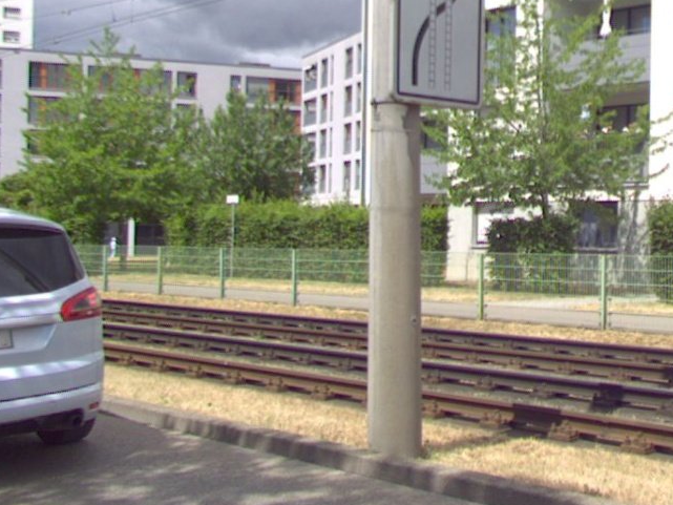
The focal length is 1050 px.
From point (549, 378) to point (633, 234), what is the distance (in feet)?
49.3

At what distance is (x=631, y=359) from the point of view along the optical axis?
1290 centimetres

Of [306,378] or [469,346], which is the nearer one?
[306,378]

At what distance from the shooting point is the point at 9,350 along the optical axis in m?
6.42

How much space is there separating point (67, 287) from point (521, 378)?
655 centimetres

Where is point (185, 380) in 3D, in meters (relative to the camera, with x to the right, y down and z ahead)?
(-1.58, 1.36, 12.00)

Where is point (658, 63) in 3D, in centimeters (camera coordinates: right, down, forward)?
(803, -458, 2509)

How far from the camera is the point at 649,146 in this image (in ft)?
71.8

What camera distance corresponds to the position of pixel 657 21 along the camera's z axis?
988 inches

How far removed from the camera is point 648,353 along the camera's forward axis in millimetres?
12663

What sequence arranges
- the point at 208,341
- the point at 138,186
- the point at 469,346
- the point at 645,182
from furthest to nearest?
the point at 138,186
the point at 645,182
the point at 208,341
the point at 469,346

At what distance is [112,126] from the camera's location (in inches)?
1365

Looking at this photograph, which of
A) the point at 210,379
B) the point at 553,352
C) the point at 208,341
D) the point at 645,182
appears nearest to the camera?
the point at 210,379

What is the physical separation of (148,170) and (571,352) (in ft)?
74.2

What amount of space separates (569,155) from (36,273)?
16.1m

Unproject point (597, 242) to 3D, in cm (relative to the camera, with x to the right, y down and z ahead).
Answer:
(690, -26, 2695)

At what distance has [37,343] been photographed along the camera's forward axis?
21.4ft

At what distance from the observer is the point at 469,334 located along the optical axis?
16291mm

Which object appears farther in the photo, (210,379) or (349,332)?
(349,332)

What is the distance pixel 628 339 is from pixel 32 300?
32.0 ft

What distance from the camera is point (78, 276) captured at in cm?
689

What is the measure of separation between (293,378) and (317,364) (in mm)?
811

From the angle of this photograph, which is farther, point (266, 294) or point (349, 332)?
point (266, 294)
